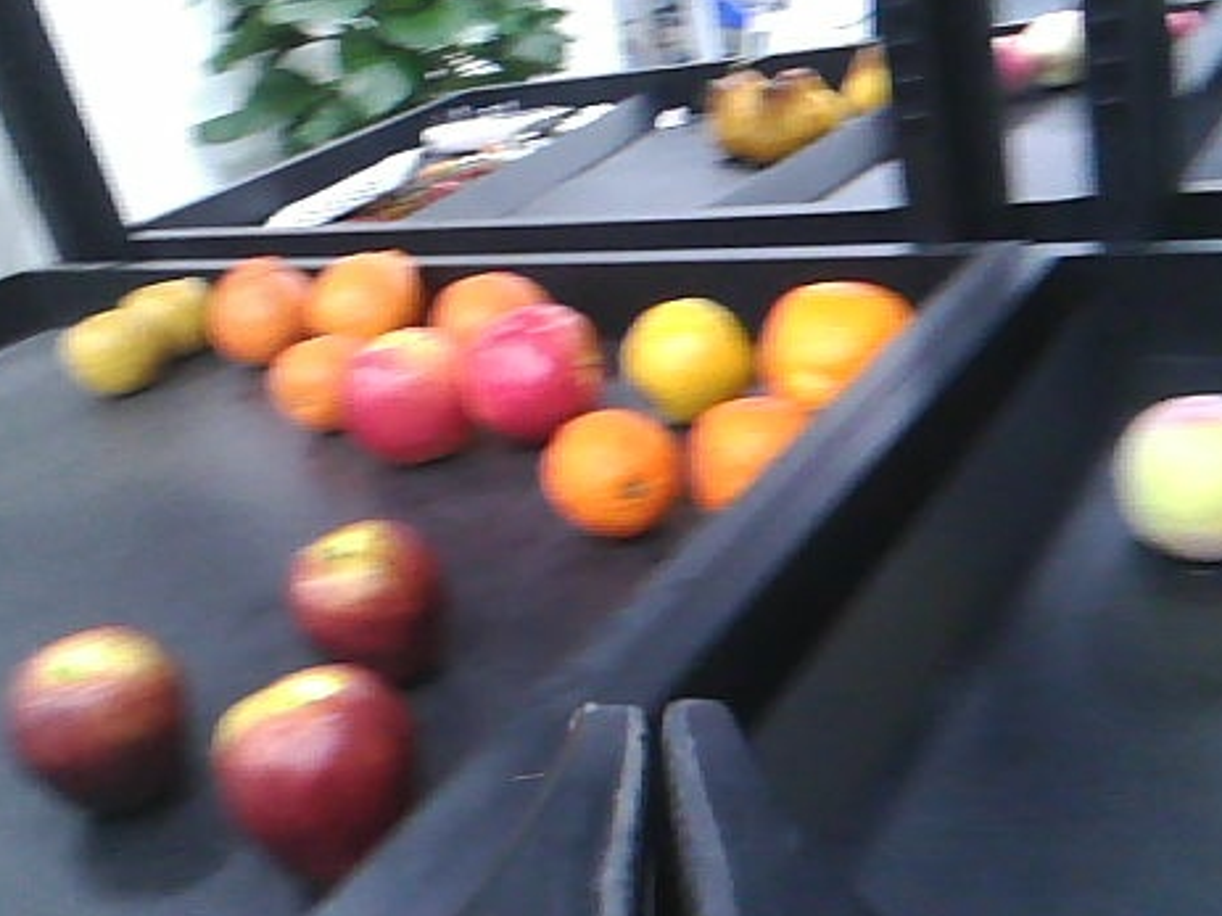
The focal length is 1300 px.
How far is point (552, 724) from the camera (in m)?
0.490
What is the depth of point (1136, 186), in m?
0.836
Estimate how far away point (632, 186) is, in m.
1.573
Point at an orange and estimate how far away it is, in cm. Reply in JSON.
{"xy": [611, 471], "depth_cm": 72.6}
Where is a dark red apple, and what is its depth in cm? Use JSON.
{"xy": [312, 756], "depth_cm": 49.8}
